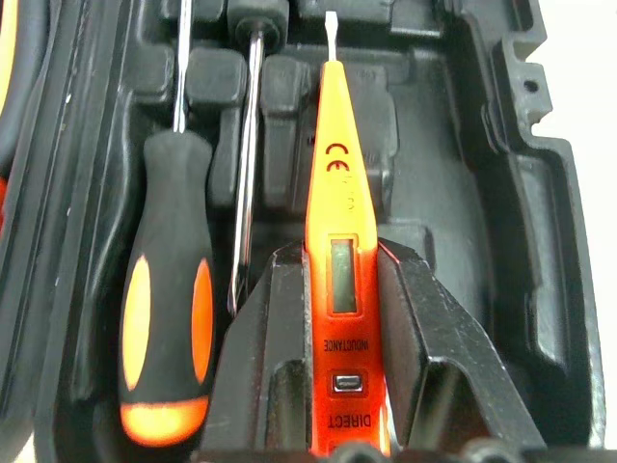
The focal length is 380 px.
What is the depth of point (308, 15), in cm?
13.3
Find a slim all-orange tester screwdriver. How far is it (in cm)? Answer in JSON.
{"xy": [350, 405], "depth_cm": 8.1}
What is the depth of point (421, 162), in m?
0.13
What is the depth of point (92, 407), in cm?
9.2
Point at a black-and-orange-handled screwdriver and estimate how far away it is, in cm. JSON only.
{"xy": [168, 303], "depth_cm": 9.5}
